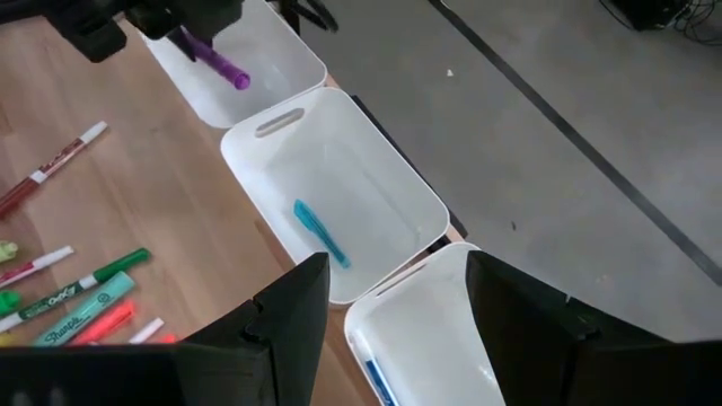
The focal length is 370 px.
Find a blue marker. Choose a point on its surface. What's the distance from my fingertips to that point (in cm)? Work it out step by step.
Where the fingertips would meet: at (402, 266), depth ≈ 10.9 cm
Blue marker: at (317, 230), depth ≈ 38.2 cm
Ahead = object depth - fingertip depth = 38.2 - 10.9 = 27.3 cm
Right of the fingertips ≈ -6.2 cm
Down from the fingertips ≈ 0.9 cm
Distance = sqrt(ahead^2 + right^2 + down^2) = sqrt(27.3^2 + (-6.2)^2 + 0.9^2) = 28.0 cm
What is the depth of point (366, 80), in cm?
165.8
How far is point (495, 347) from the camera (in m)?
0.087
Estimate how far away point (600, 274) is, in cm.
138.9
